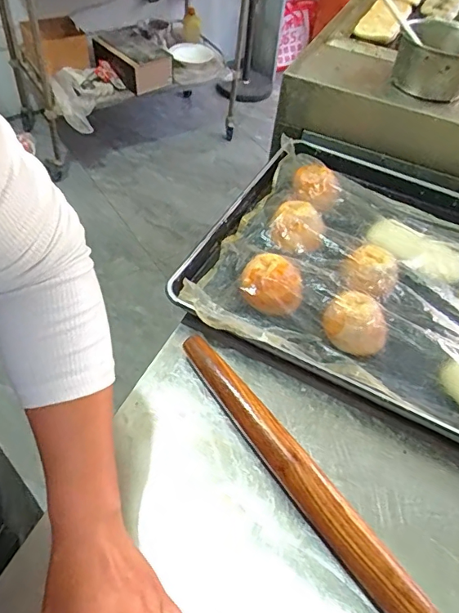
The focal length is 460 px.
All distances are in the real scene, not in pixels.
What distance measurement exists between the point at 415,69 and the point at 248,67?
1632 millimetres

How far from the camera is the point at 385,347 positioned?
0.501 metres

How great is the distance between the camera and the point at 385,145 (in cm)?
72.4

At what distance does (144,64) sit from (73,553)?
163.4 cm

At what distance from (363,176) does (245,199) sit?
0.195 meters

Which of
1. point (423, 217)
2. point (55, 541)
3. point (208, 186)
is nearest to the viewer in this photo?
point (55, 541)

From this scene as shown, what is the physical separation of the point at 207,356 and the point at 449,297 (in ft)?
1.000

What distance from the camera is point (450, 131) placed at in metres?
0.685

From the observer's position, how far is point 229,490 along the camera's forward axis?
0.429 meters

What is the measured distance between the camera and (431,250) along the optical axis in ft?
2.000

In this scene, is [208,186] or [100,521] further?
[208,186]

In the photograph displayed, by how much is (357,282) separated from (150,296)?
42.10 inches

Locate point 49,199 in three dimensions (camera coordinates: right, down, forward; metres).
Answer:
(-0.120, -0.071, 0.308)

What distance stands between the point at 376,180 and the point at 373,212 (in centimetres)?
11.4

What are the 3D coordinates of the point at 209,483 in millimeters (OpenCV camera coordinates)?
(-19, 165, 433)

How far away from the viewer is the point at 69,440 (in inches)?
13.04

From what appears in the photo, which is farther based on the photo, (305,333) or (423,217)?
(423,217)

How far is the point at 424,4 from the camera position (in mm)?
948

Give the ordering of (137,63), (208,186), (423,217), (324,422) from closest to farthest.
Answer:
(324,422) → (423,217) → (137,63) → (208,186)

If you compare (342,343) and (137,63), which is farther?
(137,63)

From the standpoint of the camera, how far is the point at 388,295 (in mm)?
536

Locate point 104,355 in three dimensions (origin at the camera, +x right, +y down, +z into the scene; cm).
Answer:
(-9.5, 3.7, 35.3)

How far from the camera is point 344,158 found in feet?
2.391
